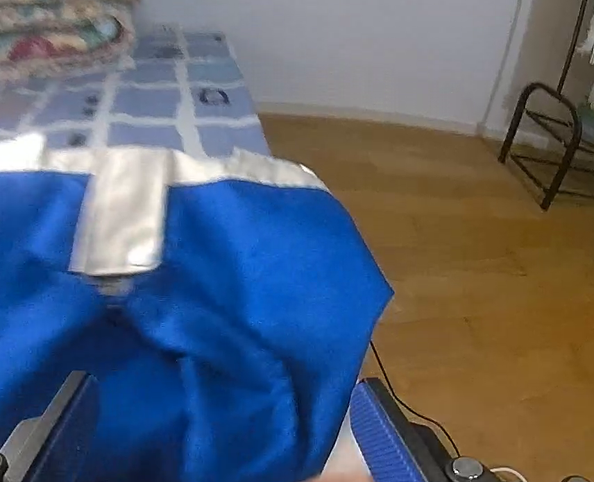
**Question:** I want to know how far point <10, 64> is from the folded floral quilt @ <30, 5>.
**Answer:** approx 15 cm

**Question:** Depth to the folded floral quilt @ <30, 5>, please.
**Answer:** Roughly 68 cm from the viewpoint.

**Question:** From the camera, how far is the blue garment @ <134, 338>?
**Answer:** It's roughly 23 cm from the lens.

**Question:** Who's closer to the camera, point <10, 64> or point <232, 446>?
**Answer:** Should be point <232, 446>.

